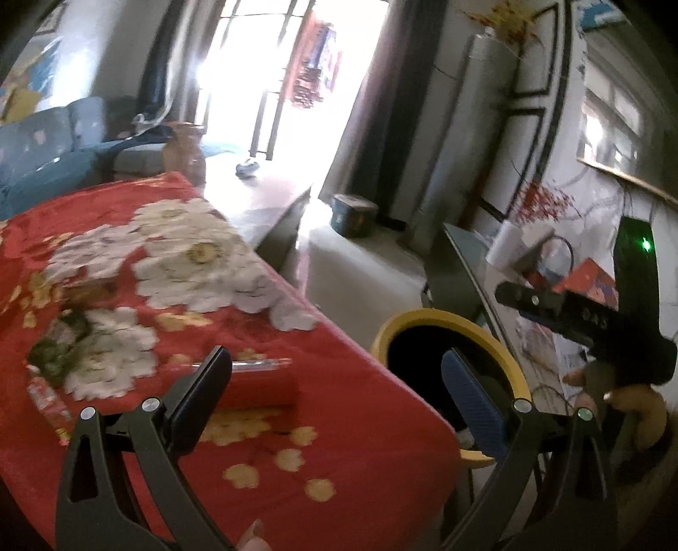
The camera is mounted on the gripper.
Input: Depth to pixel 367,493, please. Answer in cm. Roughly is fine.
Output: 12 centimetres
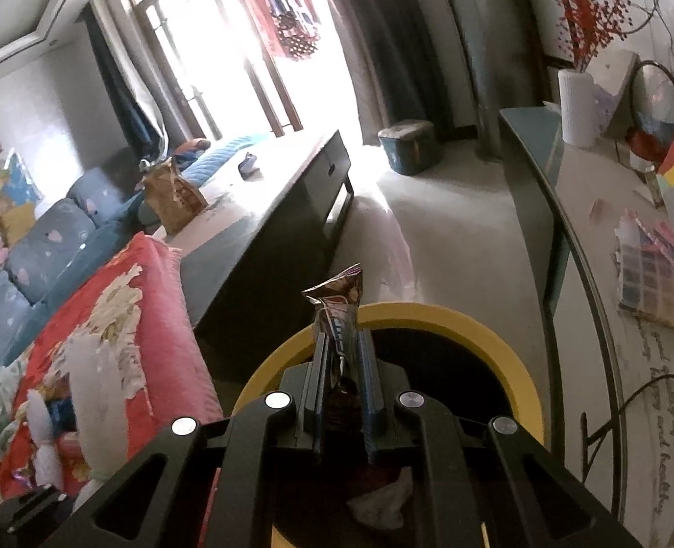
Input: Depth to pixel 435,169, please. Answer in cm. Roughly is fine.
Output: 154 centimetres
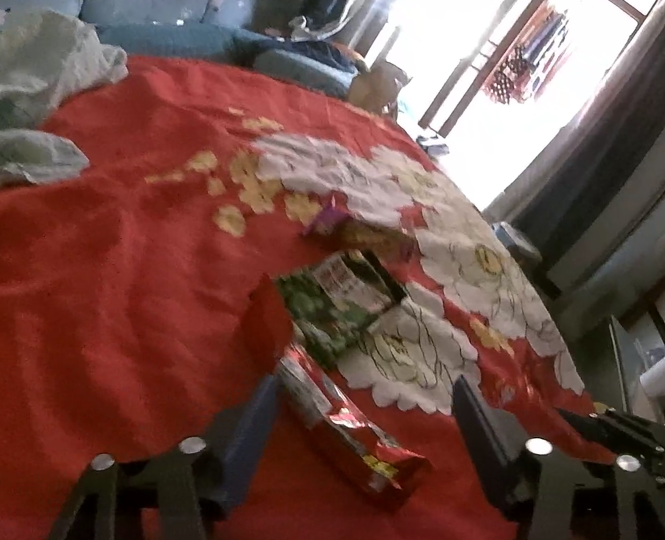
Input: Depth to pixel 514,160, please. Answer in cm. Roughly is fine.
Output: 223 centimetres
